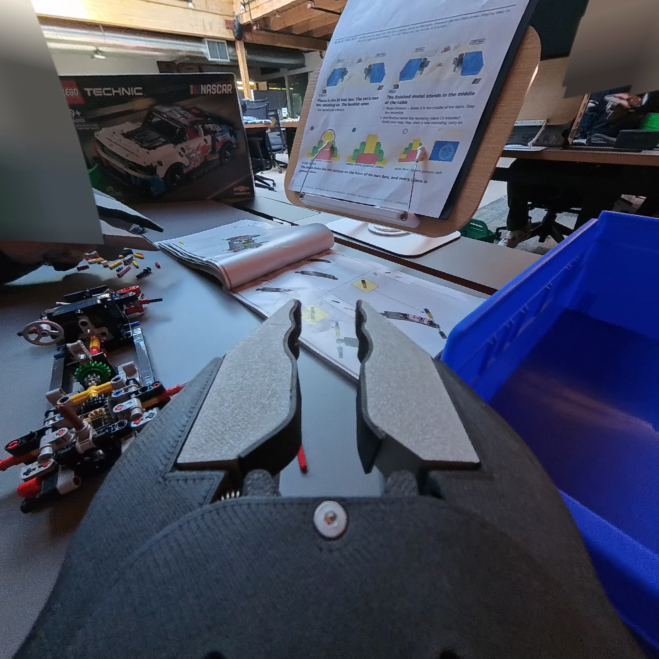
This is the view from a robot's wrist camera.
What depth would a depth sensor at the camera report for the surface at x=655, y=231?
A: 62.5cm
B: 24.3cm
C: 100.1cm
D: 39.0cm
B: 24.3cm
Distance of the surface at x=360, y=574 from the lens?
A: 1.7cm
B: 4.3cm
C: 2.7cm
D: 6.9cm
B: 4.3cm
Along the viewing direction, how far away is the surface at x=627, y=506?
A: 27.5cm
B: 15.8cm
B: 15.8cm
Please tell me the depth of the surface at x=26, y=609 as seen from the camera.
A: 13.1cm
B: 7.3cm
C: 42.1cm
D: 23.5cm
A: 13.1cm
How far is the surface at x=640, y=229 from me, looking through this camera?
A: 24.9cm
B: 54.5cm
A: 24.9cm
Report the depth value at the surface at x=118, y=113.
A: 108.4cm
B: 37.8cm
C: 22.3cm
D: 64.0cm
D: 64.0cm
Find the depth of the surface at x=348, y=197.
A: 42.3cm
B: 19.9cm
A: 42.3cm
